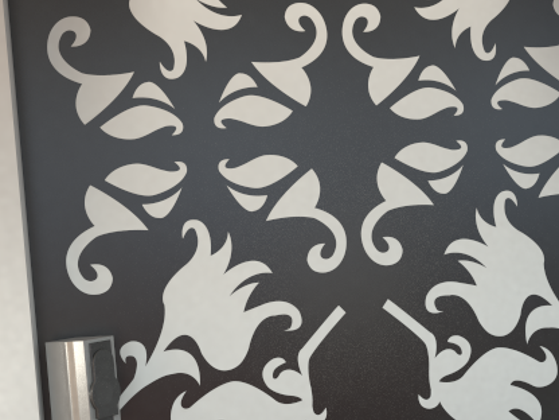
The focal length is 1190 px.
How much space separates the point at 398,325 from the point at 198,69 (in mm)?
1257

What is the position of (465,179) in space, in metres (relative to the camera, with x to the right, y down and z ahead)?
(0.74, -0.12, 4.73)

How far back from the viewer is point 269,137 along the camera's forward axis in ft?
15.2

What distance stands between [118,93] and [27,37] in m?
0.38

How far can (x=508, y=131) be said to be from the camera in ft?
15.6

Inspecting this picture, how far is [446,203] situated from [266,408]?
106cm

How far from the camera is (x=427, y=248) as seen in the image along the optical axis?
4703 millimetres

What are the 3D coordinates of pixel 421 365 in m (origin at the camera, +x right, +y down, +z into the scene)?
(0.56, 0.61, 4.69)

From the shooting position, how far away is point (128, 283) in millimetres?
4567

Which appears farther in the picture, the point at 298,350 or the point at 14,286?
the point at 298,350

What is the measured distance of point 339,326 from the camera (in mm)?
4652

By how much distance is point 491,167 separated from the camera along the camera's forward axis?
15.6ft

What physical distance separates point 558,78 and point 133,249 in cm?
183

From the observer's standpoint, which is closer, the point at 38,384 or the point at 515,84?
the point at 38,384

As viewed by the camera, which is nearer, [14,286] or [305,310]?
[14,286]

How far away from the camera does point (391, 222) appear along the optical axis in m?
4.69

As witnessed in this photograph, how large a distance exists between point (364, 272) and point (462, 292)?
0.41m

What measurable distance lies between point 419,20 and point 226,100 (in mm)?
836

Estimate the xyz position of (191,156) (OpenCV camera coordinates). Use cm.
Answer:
(-33, -20, 461)

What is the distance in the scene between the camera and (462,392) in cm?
470

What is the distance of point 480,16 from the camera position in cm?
476
